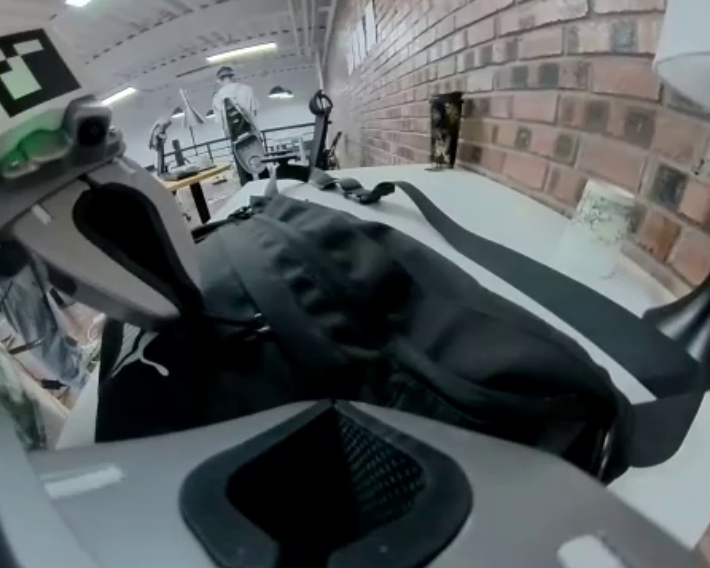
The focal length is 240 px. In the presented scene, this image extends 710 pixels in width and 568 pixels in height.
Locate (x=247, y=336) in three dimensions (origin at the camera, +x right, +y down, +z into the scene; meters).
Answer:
(-0.057, 0.028, 0.119)

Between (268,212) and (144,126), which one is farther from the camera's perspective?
(144,126)

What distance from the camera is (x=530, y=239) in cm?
26.9

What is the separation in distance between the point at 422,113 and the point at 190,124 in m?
1.305

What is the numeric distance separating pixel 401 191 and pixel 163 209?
0.375 metres

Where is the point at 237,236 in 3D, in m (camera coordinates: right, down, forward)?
(-0.099, -0.041, 0.189)

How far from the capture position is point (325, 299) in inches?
5.25

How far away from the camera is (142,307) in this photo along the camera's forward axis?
0.092 m

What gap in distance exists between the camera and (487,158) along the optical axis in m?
0.501

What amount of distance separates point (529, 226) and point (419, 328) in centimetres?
29.4

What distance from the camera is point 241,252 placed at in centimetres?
16.3

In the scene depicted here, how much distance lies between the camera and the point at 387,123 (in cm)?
116.7

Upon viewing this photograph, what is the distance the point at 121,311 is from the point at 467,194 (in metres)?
0.486

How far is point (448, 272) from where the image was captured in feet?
0.456

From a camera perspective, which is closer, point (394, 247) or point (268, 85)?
point (394, 247)

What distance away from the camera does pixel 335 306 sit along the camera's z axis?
0.132 m

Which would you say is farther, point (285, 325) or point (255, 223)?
point (255, 223)

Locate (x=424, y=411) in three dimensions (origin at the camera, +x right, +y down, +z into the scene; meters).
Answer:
(0.031, 0.055, 0.096)

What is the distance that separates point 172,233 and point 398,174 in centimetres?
54.1

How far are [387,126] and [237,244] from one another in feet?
4.400

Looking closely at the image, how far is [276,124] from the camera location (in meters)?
3.768

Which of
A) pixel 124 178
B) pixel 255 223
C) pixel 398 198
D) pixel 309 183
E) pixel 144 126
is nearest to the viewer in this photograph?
pixel 124 178

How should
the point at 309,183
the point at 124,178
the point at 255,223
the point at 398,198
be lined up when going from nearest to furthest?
the point at 124,178, the point at 255,223, the point at 398,198, the point at 309,183
